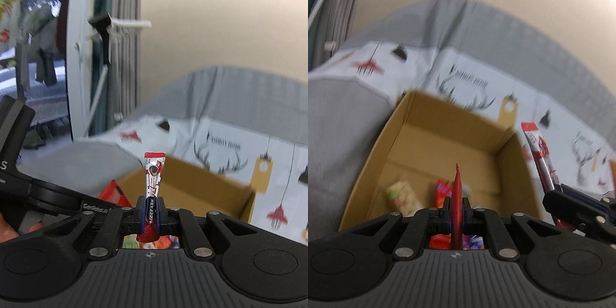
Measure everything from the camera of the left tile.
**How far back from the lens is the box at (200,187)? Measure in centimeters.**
47.0 cm.

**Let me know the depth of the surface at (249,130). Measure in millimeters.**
535 mm.

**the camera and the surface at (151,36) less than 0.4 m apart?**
Nope.

